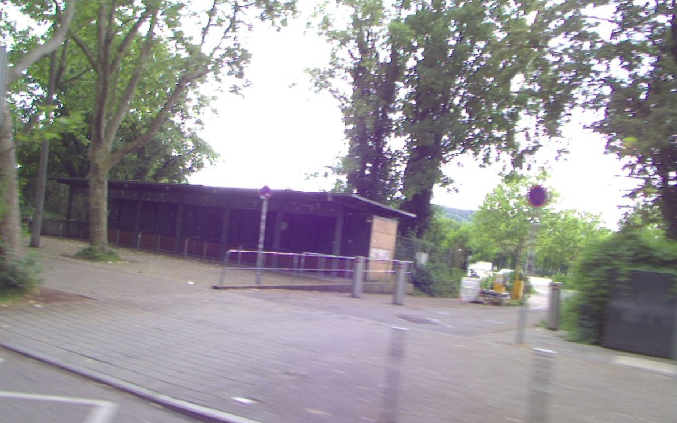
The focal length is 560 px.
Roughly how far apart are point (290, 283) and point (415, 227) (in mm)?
14980

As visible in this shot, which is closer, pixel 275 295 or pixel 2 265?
pixel 2 265

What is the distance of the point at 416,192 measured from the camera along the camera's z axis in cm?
3286

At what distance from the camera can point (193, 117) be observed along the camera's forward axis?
4060 centimetres

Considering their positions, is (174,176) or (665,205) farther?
(174,176)

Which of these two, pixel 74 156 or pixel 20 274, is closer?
pixel 20 274

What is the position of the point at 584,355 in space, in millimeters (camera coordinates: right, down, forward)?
(4468, 2517, 10147)

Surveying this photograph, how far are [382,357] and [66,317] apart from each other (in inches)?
197

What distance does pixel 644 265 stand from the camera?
11.7m

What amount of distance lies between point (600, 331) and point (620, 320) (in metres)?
0.62

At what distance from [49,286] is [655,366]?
38.6 ft

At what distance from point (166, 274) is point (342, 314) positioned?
23.3 ft

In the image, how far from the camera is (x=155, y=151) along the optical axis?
116 ft

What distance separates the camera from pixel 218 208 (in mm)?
27724

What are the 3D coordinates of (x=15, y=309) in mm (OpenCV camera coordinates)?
(-5176, 1501, 8709)

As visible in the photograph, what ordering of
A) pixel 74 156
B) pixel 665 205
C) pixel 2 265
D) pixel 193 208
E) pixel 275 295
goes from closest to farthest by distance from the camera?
1. pixel 2 265
2. pixel 275 295
3. pixel 665 205
4. pixel 193 208
5. pixel 74 156

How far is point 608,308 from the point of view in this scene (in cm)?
1183

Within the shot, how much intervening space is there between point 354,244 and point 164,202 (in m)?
10.3

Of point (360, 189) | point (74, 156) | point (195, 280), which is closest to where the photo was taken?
point (195, 280)

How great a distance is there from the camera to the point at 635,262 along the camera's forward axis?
11.8 m

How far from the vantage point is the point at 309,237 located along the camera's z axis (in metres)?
24.7

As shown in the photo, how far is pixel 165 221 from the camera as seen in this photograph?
29397mm

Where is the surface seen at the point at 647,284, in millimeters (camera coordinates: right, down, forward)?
(6176, 1410, 11343)
